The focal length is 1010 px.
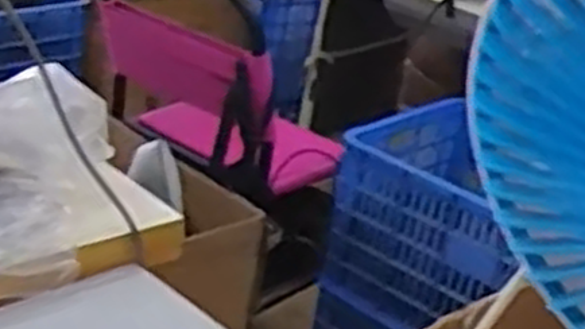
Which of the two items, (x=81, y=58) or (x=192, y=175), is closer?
(x=192, y=175)

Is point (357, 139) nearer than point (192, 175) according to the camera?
No

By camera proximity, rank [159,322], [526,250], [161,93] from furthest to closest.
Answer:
[161,93] > [159,322] > [526,250]

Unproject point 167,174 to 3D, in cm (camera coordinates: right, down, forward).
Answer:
(-18.2, 1.5, 146.7)

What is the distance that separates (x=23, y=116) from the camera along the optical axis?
37.43 inches

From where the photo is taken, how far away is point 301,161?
1814mm

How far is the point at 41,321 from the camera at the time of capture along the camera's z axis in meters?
0.87

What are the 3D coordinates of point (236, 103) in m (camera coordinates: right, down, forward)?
(-0.093, -0.102, 1.671)

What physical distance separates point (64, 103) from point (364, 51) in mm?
1539

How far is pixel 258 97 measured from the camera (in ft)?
5.25

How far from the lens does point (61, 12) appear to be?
6.795 ft

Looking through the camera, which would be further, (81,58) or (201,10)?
(201,10)

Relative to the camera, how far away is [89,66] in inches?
76.25

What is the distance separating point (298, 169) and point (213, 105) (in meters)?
0.24

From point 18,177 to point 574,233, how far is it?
73.5 centimetres

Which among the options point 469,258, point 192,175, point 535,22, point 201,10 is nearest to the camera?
point 535,22

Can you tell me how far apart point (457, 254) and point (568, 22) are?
4.897 ft

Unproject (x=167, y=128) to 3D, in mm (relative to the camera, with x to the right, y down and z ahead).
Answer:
(-245, -70, 1968)

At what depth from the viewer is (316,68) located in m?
2.45

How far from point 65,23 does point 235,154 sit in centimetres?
54.9

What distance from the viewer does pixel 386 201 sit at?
1779 millimetres

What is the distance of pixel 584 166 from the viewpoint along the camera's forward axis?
26.7 cm

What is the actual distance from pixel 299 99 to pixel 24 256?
64.93 inches
